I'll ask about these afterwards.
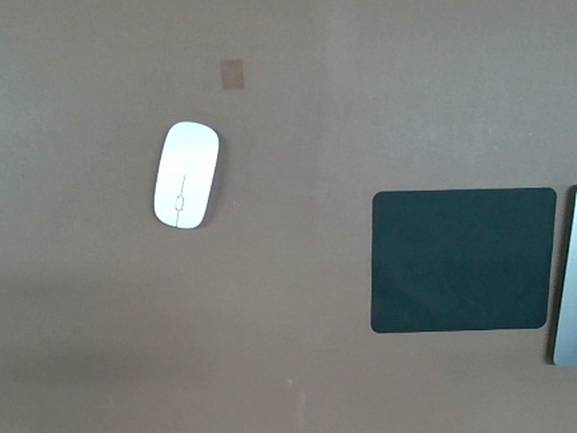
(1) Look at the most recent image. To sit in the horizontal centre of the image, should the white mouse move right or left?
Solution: Right.
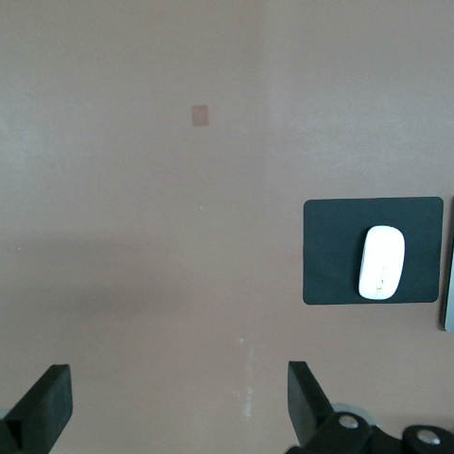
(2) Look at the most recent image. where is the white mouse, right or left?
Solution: Right.
